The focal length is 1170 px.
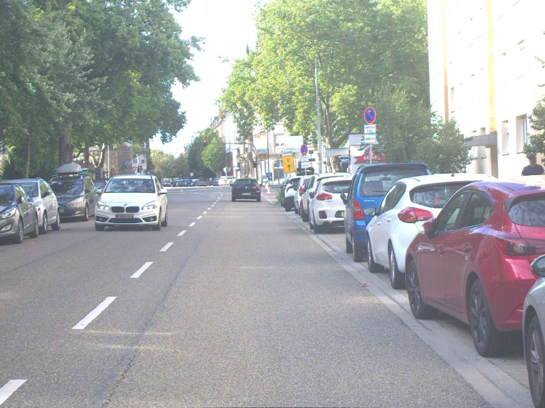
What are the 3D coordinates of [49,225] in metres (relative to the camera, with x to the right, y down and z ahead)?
(-5.74, 0.56, 30.07)

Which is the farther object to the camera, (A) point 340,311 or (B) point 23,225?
(B) point 23,225

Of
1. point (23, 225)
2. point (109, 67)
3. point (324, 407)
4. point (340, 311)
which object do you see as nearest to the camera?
point (324, 407)

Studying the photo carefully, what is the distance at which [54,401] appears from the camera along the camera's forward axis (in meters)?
8.10

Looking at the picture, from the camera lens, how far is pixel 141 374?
928 cm

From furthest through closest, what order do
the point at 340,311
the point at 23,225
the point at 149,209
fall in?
the point at 149,209
the point at 23,225
the point at 340,311

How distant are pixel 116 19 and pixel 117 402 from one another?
5898cm

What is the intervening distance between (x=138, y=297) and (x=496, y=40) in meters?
39.6

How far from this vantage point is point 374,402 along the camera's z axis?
8.00 meters

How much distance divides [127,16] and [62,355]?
55174 mm

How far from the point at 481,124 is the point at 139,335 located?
160 ft

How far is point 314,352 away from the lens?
10.2 meters

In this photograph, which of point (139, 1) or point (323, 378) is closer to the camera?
point (323, 378)

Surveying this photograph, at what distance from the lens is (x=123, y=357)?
9947mm

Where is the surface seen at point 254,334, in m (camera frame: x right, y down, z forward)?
(-0.18, 1.26, 11.34)

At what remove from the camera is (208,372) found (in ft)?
30.4

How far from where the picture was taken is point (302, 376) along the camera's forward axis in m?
9.04

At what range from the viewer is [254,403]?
313 inches

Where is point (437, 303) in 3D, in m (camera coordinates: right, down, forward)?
(1.70, 1.02, 12.04)

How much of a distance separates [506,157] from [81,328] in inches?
1628

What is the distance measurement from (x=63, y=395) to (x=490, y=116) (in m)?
48.1

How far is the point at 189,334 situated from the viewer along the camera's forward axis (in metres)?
11.5

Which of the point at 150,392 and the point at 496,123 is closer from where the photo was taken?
the point at 150,392
